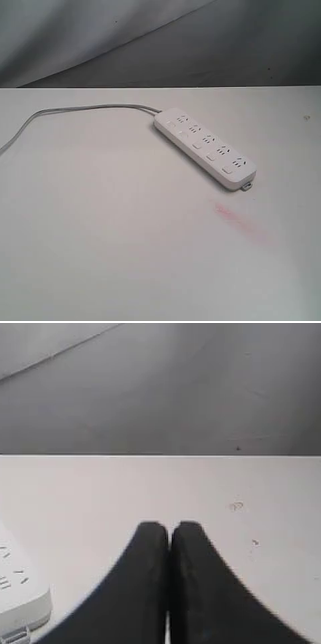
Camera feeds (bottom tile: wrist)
the spot at (x=318, y=473) or the spot at (x=263, y=542) nearer camera: the spot at (x=263, y=542)
the spot at (x=2, y=435) or the spot at (x=42, y=506) nearer camera: the spot at (x=42, y=506)
the spot at (x=103, y=437) or the spot at (x=33, y=478) nearer camera: the spot at (x=33, y=478)
real distance the spot at (x=42, y=506) to the spot at (x=33, y=478): 7.4 cm
